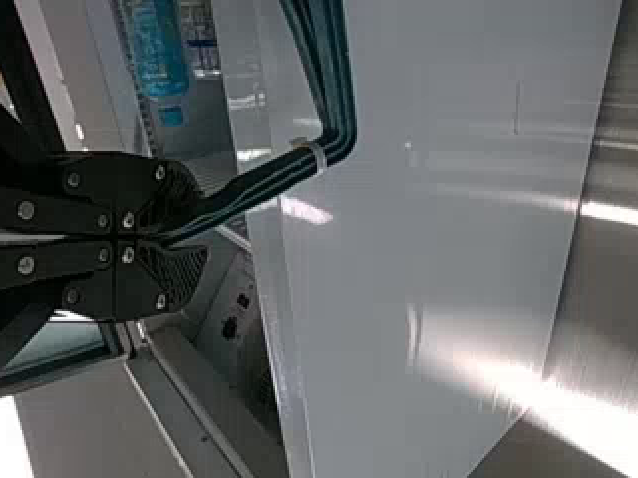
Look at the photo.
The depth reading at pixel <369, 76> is 314 millimetres.
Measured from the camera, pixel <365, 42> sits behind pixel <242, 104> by 63 millimetres.
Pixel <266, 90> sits 237 millimetres from the camera.
